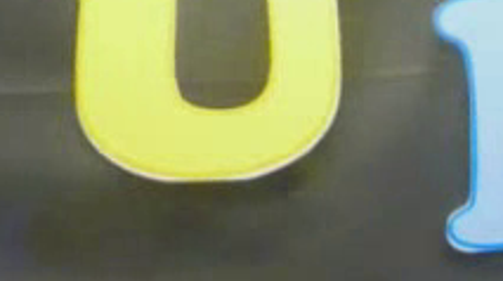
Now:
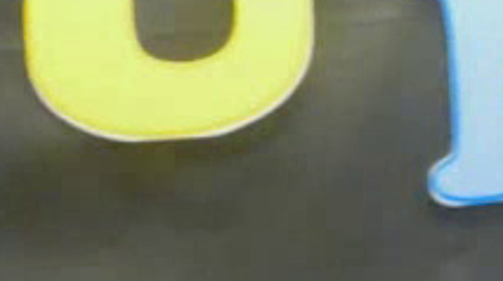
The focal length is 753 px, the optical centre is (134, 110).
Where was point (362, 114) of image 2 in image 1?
[386, 164]
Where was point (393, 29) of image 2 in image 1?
[418, 84]
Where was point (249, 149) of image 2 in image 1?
[277, 193]
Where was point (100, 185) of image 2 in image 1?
[137, 220]
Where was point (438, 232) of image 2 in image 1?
[453, 276]
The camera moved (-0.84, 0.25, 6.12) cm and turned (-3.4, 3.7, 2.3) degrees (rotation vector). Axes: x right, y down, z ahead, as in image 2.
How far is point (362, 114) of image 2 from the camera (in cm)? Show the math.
Same point in image 1: (386, 164)
Lens distortion: too large to triangulate
Depth by eye ≈ 74.8 cm
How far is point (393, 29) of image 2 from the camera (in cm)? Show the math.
Same point in image 1: (418, 84)
Lens distortion: too large to triangulate
Depth by eye ≈ 75.4 cm
